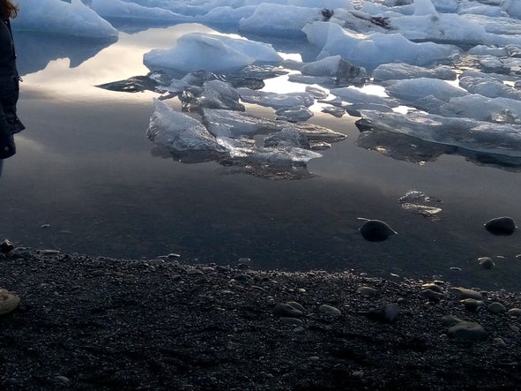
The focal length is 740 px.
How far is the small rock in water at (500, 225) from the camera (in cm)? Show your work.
Endpoints: (484, 228), (516, 225)
Physical size ~ 14.5 cm
Size in pixels = sqrt((516 - 484)**2 + (228 - 225)**2) = 32 px
Distance = focal length * physical size / size in pixels = 740 * 14.5 / 32 = 335.3 cm
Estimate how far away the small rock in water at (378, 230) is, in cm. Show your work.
Endpoints: (359, 232), (396, 232)
Physical size ~ 16.2 cm
Size in pixels = 396 - 359 = 37 px
Distance = focal length * physical size / size in pixels = 740 * 16.2 / 37 = 324.0 cm
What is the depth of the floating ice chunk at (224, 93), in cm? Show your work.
Endpoints: (198, 100), (244, 105)
Physical size ~ 32.7 cm
Size in pixels = sqrt((244 - 198)**2 + (105 - 100)**2) = 46 px
Distance = focal length * physical size / size in pixels = 740 * 32.7 / 46 = 526.0 cm
